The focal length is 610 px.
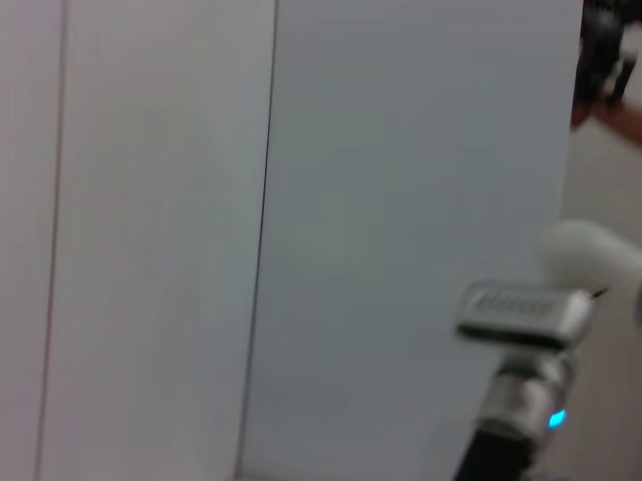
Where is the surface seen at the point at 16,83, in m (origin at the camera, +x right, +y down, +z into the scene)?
(-0.222, -0.119, 0.459)

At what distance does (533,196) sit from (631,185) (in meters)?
1.190

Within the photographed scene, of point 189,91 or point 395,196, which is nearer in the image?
point 189,91

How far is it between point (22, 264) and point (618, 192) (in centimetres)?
170.2

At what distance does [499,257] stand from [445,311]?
3.77 inches

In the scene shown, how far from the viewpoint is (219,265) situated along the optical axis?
2.519ft

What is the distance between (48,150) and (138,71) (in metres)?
0.141

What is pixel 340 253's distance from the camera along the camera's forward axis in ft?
2.756

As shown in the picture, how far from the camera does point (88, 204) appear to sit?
0.541 m

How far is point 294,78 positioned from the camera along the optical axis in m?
0.851

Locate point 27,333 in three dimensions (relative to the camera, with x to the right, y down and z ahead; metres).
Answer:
(-0.227, 0.071, 0.487)

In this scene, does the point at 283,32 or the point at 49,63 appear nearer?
the point at 49,63

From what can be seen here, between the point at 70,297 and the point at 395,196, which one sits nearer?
the point at 70,297

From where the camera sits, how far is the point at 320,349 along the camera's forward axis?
84.7 centimetres

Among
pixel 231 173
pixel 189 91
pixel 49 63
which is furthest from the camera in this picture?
pixel 231 173

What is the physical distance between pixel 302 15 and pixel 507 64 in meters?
0.281

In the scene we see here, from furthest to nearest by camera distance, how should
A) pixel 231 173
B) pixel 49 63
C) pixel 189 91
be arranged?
1. pixel 231 173
2. pixel 189 91
3. pixel 49 63

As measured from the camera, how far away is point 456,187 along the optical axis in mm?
786

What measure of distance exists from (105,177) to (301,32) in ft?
1.323

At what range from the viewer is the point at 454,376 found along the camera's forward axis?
783mm

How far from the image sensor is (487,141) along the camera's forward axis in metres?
0.772

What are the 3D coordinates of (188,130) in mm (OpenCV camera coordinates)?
(-140, -125, 679)

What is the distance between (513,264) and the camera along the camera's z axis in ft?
2.492
